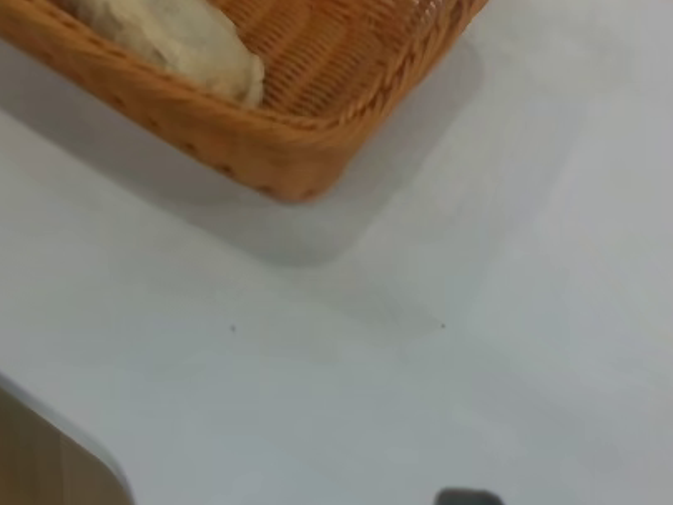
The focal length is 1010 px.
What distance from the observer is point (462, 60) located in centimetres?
59.7

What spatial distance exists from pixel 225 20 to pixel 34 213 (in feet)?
0.452

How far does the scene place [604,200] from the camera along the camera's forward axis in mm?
554

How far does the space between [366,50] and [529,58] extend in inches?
3.87

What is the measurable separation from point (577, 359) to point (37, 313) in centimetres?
25.8

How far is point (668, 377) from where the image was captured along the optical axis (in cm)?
49.8

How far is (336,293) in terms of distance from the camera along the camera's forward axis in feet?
1.628

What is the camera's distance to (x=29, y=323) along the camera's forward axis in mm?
462

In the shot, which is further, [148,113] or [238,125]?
[148,113]

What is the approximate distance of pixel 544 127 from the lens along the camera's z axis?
22.72 inches

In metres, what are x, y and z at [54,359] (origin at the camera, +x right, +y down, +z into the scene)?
(-0.129, 0.049, 0.453)

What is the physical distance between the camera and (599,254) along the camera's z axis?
0.533 meters

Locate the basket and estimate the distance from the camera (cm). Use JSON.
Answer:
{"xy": [276, 151], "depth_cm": 44.8}

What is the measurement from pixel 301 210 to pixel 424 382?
112mm

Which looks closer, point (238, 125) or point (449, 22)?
point (238, 125)

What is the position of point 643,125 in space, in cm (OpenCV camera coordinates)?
(17.0, -7.0, 58.9)

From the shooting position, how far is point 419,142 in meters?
0.558

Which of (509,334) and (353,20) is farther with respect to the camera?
(353,20)
